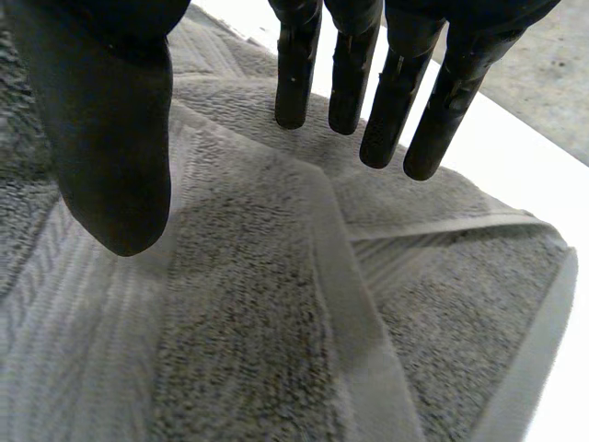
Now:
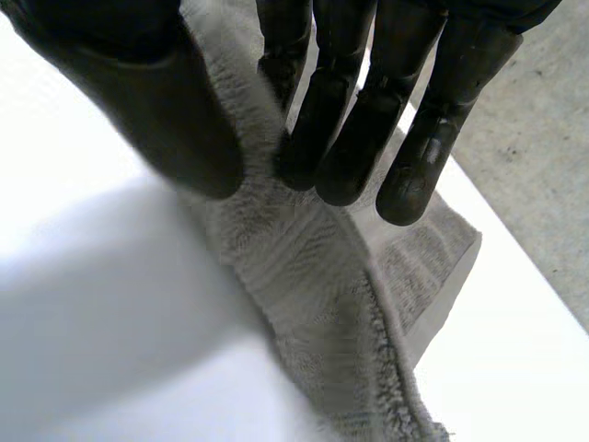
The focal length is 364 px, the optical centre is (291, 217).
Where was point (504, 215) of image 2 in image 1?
[569, 145]
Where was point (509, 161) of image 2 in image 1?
[558, 77]
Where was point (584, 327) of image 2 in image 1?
out of view
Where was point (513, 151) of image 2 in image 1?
[560, 63]
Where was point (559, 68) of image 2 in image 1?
out of view
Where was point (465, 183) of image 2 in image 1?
[506, 119]
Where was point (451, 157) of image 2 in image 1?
[483, 94]
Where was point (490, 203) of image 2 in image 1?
[547, 135]
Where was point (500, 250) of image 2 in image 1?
[569, 185]
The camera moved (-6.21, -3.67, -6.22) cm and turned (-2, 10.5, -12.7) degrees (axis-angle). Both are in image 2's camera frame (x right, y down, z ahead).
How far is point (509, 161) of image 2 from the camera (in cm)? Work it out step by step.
Same point in image 1: (558, 77)
Lens distortion: small
Without the rotation = (558, 77) rotated by (2, -10.5, 12.7) degrees = (491, 128)
Shift in y = 128 - 161 = -33 px
Pixels from centre = 128 - 217 = -89 px
Depth = (focal length · move down - pixels from centre · move ahead) / shift = (364 · (-3.67) - (-89) · (-6.22)) / (-33) = (-1335.88 - 553.58) / (-33) = -1889.46 / (-33) = 57.3 cm
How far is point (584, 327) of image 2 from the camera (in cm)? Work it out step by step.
Same point in image 1: out of view, so can't triangulate
Depth ≈ 54.4 cm
